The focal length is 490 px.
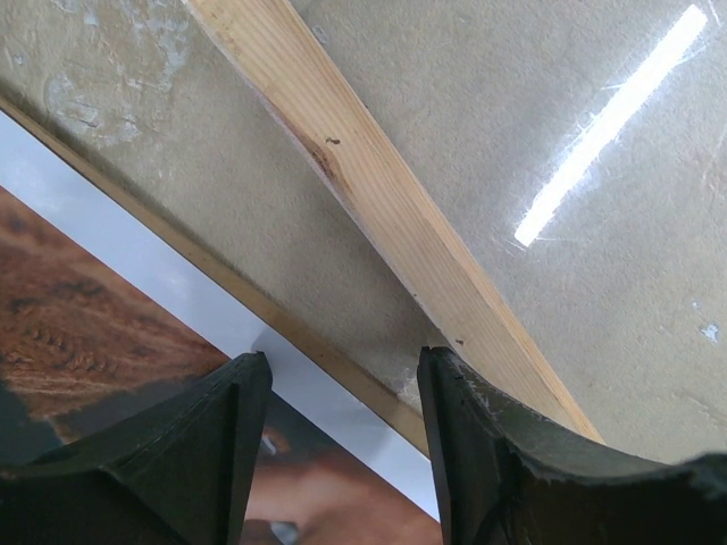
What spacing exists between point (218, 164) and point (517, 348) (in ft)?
0.336

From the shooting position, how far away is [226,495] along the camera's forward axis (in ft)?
0.349

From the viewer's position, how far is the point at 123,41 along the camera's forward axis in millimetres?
125

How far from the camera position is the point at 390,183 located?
12.4 cm

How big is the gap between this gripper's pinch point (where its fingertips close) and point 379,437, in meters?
0.034

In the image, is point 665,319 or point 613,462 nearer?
point 613,462

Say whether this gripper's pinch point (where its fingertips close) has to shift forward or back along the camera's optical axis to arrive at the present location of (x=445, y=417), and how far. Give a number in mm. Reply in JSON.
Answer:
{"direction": "back", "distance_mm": 26}

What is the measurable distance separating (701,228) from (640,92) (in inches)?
1.92

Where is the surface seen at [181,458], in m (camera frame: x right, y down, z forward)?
(-0.031, 0.031, 0.081)

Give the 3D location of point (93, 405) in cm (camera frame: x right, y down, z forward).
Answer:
(-8.3, 4.1, 15.0)

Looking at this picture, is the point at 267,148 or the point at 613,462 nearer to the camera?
the point at 613,462

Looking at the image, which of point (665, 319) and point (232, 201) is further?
point (665, 319)

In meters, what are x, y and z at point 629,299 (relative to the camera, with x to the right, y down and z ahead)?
(0.087, 0.009, 0.157)

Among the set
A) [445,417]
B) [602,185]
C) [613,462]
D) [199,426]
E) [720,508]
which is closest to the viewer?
[720,508]

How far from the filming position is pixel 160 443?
0.256 feet

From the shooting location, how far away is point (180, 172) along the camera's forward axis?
5.35 inches

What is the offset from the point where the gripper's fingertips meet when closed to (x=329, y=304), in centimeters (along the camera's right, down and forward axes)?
(-0.5, -1.6, 0.2)

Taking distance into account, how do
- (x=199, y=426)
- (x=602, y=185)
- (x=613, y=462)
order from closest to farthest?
1. (x=613, y=462)
2. (x=199, y=426)
3. (x=602, y=185)

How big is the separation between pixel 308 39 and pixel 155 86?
4.3 cm

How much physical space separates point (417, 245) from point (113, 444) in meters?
0.084

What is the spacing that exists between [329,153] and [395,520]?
13.0 cm

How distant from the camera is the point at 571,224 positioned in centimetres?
14.8

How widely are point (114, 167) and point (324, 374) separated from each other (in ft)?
0.278

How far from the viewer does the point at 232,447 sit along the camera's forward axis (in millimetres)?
111

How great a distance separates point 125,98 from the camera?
0.129 m

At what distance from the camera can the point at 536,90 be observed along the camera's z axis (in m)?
0.136

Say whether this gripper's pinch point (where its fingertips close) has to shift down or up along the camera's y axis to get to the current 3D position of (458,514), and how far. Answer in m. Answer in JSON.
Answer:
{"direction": "down", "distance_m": 0.027}
